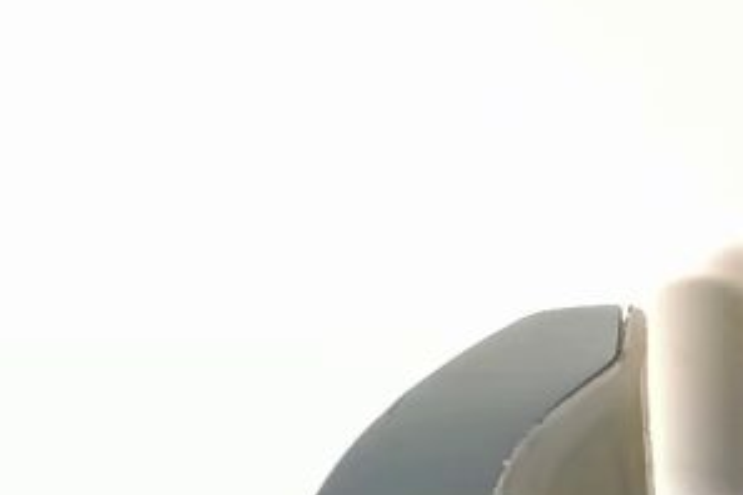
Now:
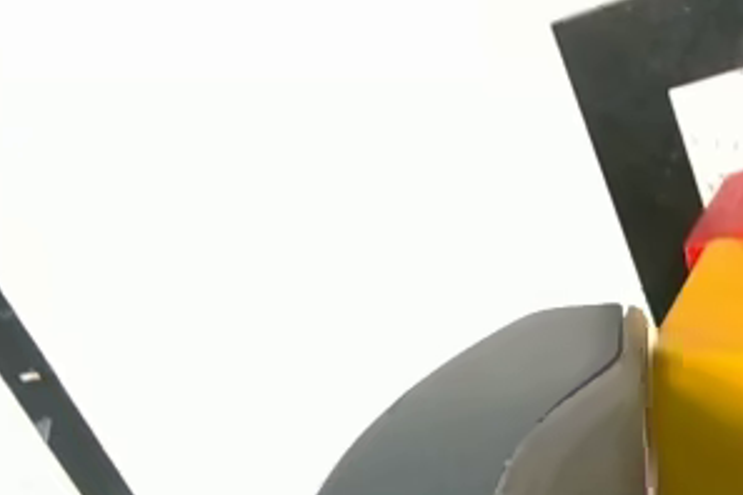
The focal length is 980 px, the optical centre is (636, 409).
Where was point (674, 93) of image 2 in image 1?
out of view
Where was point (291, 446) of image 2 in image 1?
out of view
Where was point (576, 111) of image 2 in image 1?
out of view
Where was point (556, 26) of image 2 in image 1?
out of view
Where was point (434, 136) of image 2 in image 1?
out of view
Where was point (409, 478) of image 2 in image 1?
on the gripper
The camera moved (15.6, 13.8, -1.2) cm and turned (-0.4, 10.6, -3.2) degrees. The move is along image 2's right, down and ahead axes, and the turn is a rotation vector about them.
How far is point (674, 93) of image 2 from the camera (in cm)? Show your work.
Same point in image 1: out of view, so can't triangulate
Depth ≈ 18.4 cm
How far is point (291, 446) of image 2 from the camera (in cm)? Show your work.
Same point in image 1: out of view, so can't triangulate
Depth ≈ 25.5 cm
